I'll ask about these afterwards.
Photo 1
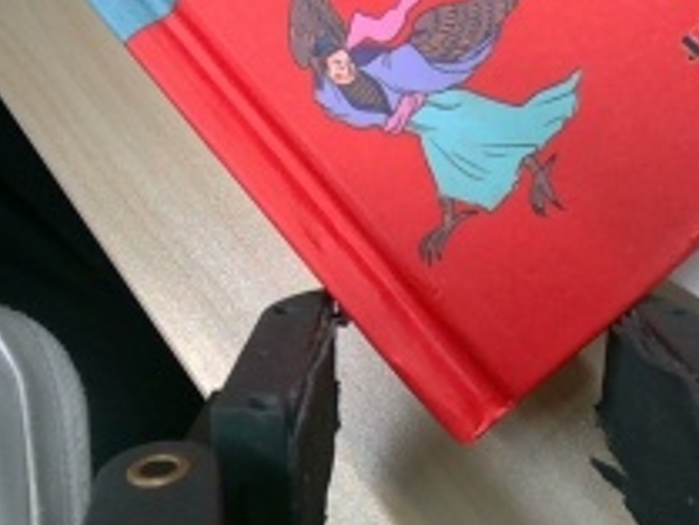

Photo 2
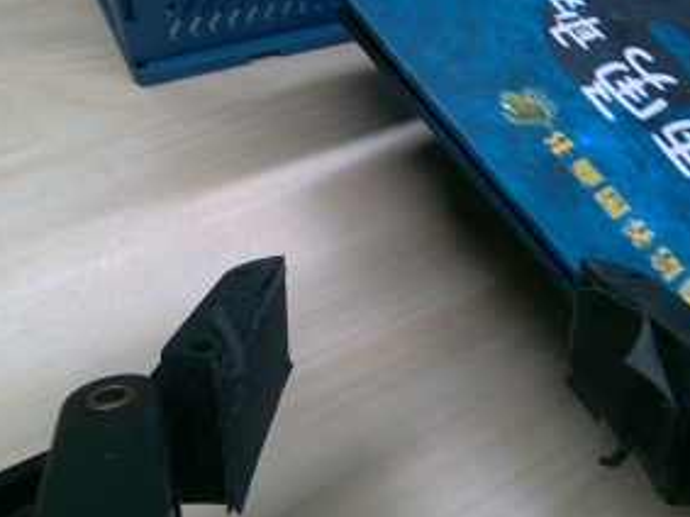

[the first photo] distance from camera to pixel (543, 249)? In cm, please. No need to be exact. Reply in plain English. Looks like 9 centimetres.
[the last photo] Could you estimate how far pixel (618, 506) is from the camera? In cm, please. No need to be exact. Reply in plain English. 14 centimetres, roughly.
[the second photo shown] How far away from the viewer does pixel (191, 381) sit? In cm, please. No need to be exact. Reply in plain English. 7 centimetres, roughly.
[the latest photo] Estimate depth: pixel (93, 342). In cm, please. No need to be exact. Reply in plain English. It's about 14 centimetres away.
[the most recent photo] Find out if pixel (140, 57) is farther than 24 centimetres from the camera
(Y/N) N
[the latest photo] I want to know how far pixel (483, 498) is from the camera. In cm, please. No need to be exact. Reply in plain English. I'd estimate 14 centimetres.
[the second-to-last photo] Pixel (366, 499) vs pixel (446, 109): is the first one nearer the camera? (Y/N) N
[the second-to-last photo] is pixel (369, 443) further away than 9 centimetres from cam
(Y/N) Y
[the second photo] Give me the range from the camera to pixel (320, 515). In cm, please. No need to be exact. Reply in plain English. 13 centimetres from the camera.
